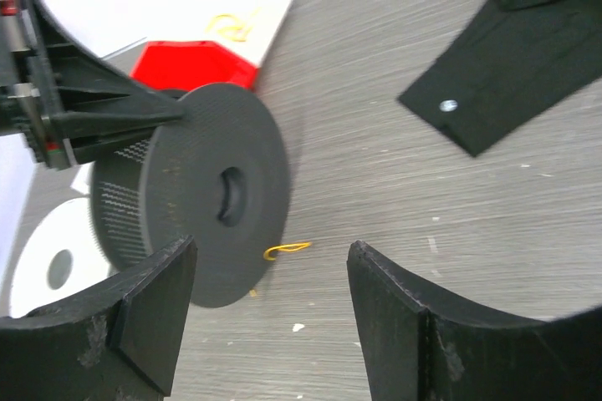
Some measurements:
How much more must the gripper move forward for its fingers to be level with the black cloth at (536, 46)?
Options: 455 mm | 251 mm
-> 251 mm
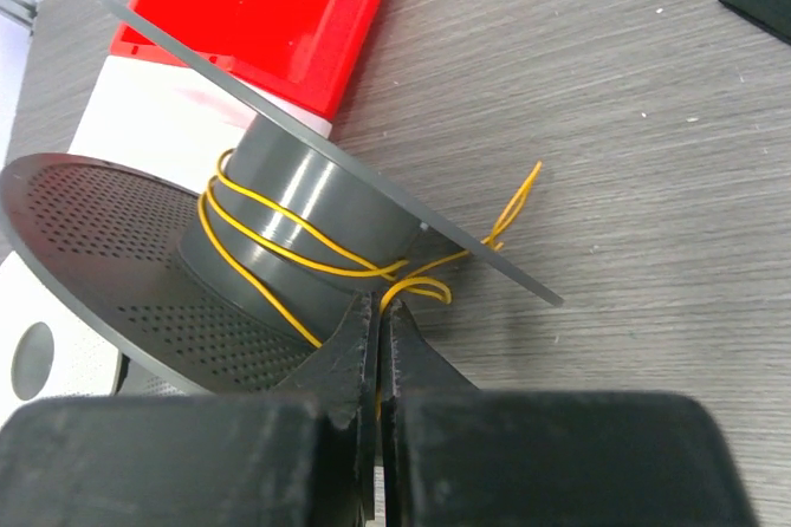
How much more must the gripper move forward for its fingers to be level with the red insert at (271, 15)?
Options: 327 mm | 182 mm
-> 327 mm
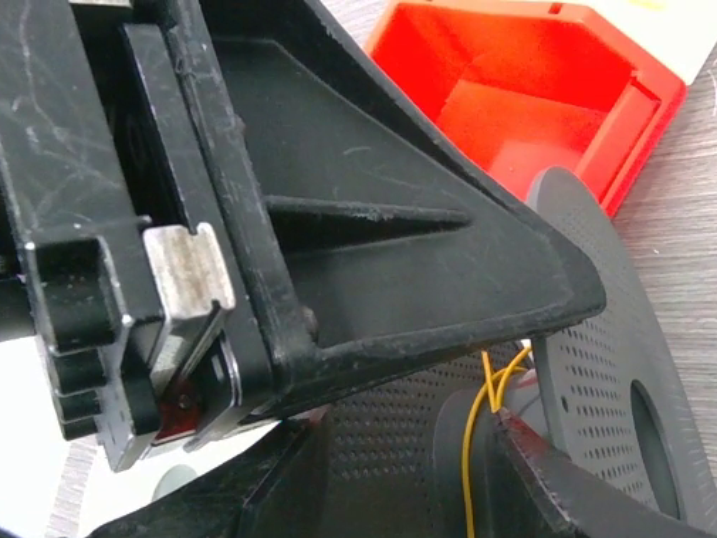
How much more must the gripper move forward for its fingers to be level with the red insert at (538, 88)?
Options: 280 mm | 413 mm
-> 280 mm
